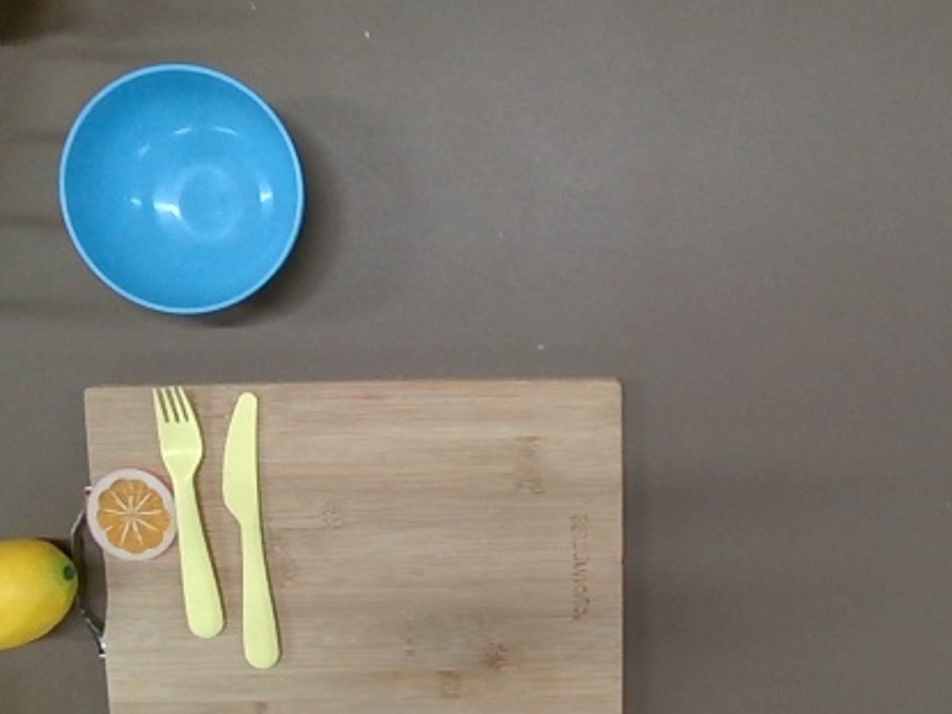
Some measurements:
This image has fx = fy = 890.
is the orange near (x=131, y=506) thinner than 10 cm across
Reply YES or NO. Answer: YES
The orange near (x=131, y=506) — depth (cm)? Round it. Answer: 55 cm
